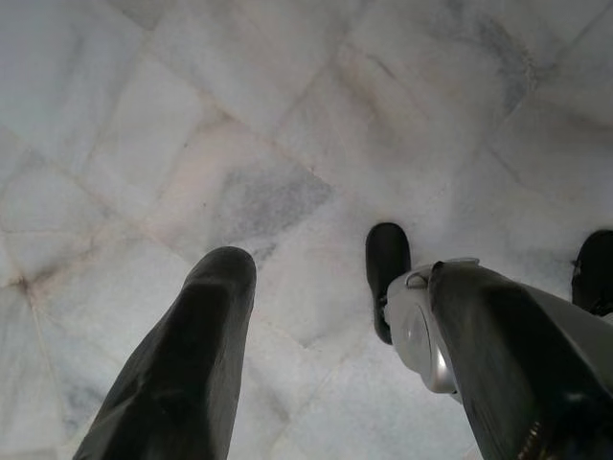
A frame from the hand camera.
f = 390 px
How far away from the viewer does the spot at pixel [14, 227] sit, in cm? 69.2 centimetres
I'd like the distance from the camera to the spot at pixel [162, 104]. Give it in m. 0.648 metres
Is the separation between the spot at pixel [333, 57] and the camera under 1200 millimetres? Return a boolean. true
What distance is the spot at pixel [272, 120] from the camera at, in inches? 24.8 inches
